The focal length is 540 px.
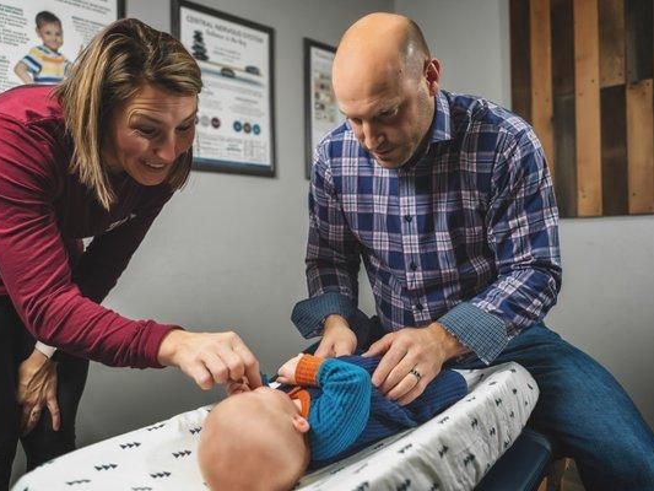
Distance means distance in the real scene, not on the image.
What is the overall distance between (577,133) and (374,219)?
4.25 ft

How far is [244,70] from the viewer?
223cm

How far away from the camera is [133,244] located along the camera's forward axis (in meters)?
1.35

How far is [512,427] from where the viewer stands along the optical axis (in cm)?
109

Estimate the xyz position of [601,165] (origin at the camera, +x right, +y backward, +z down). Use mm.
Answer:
(1137, -2260, -333)

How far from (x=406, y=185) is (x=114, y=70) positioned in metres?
0.77

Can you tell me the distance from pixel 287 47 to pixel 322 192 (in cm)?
112

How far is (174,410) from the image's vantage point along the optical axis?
2.04 m

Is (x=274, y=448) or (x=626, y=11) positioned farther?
(x=626, y=11)

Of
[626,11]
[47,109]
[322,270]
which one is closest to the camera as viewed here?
[47,109]

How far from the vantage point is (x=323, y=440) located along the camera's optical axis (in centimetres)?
95

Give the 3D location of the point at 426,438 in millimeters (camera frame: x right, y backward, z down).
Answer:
(160, -873, 311)

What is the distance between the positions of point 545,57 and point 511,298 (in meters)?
1.58

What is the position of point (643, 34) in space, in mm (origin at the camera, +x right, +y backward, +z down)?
(1243, -2150, -827)

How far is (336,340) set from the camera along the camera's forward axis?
51.6 inches

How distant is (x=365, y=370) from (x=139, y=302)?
1.17m

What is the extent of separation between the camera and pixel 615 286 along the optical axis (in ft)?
7.35

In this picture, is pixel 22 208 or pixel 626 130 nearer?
pixel 22 208

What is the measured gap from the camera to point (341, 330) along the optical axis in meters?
1.35

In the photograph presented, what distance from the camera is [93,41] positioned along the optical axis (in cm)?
102

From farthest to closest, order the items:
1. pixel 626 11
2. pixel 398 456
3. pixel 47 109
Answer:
pixel 626 11 > pixel 47 109 > pixel 398 456

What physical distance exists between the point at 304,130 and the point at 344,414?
5.76ft

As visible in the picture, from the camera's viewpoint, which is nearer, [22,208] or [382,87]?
[22,208]
